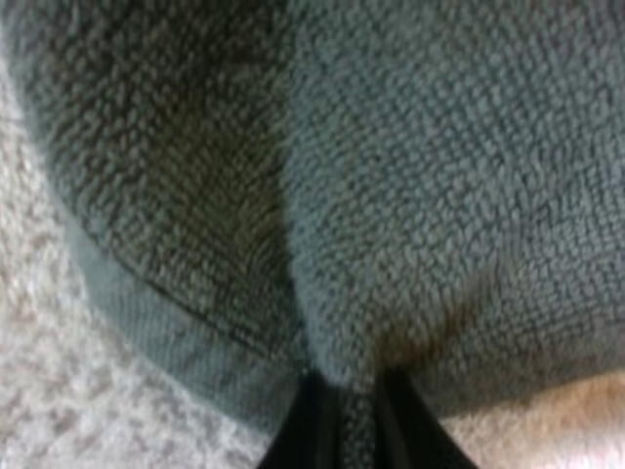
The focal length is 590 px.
**Distance of the spread towel at (430, 176) from the lens?
[1] 3.4 centimetres
[2] 7.1 centimetres
[3] 10.3 centimetres
[4] 4.9 centimetres**
[3]

**Measure how far the spread towel at (430, 176) and the spot at (0, 243) are from each other.
[1] 7.5 centimetres
[2] 4.8 centimetres**
[1]

**Any idea how far the spot at (400, 142) is from the spot at (0, 311)?
[1] 8.0 centimetres
[2] 4.9 centimetres
[3] 3.0 centimetres**
[1]

**Guess how far the spot at (334, 156) is from the lens.
[1] 10.2 centimetres
[2] 14.5 centimetres
[3] 20.7 centimetres**
[1]

**Give the depth of the spot at (0, 311) relative to the camera.
[1] 7.7 centimetres
[2] 11.2 centimetres**
[2]

